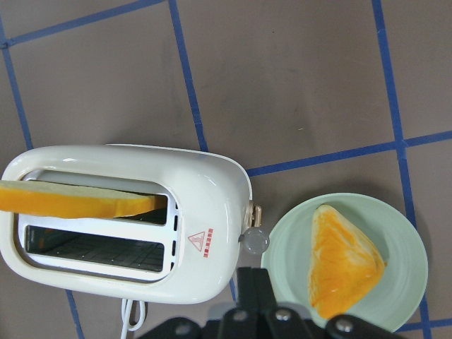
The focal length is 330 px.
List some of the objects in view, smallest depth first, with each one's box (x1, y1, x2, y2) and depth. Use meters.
bread slice: [0, 180, 166, 218], 0.205 m
white toaster: [0, 145, 260, 304], 0.275 m
bread slice: [308, 205, 385, 319], 0.374 m
light green plate: [261, 193, 428, 331], 0.412 m

